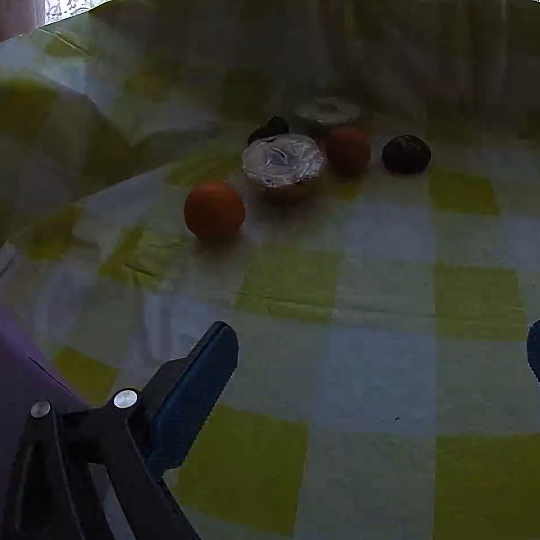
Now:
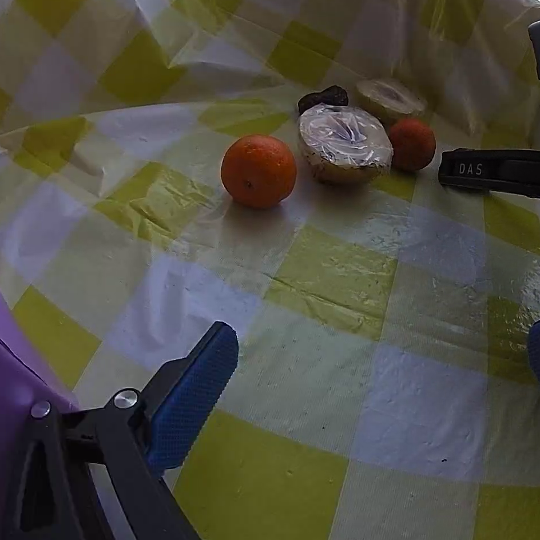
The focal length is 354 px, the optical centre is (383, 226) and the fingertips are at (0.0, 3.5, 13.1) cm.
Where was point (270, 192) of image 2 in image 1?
[224, 225]
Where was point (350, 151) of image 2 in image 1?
[285, 173]
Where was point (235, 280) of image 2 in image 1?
[209, 301]
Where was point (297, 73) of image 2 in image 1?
[244, 114]
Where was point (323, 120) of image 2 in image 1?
[260, 152]
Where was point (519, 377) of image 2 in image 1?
[470, 334]
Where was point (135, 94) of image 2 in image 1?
[110, 174]
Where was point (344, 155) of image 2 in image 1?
[280, 178]
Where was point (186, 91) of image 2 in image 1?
[151, 159]
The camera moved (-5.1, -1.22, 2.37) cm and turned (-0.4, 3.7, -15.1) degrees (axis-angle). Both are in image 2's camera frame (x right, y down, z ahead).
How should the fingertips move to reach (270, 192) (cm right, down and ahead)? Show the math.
In image 1: (224, 225)
Lens distortion: too large to triangulate
Depth: about 18.0 cm
Right of the camera: about -6.0 cm
Down from the camera: about -1.8 cm
Offset = (right, down, depth) - fingertips = (-6.0, -1.8, 18.0) - (0.0, 3.5, 13.1) = (-6.0, -5.3, 4.9) cm
If I closed now, would that point be between the fingertips? no
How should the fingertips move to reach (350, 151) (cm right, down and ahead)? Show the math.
In image 1: (285, 173)
Lens distortion: small
Without the rotation = (285, 173) rotated by (0.4, -3.7, 15.1) degrees = (278, 142)
Disparity in x = 278 - 350 = -72 px
Pixels from centre = 278 - 383 = -105 px
Depth = (focal length * move right - pixels from centre * move ahead) / disparity = (354 * (-5.1) - (-105) * 2.37) / (-72) = (-1805.4 - (-248.85)) / (-72) = -1556.55 / (-72) = 21.6 cm
Right of the camera = (x - centre x) * depth / focal length = (350 - 383) * 21.6 / 354 = -2.0 cm
Down from the camera = (y - centre y) * depth / focal length = (151 - 226) * 21.6 / 354 = -4.6 cm
Offset = (right, down, depth) - fingertips = (-2.0, -4.6, 21.6) - (0.0, 3.5, 13.1) = (-2.0, -8.1, 8.5) cm
If I closed now, would that point be between the fingertips? no
